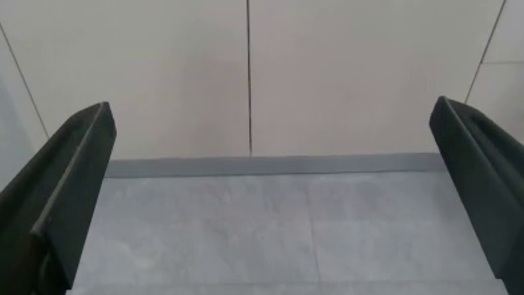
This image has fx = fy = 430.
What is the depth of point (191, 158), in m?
0.915
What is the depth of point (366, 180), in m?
1.005
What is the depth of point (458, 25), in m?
0.711
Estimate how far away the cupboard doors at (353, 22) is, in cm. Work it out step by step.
Real span ≈ 40.3 cm
Edge pixels: (251, 22), (494, 22)
Apparent span = 494 - 251 = 243 px
Depth = focal length · real span / apparent span = 430 · 40.3 / 243 = 71.3 cm
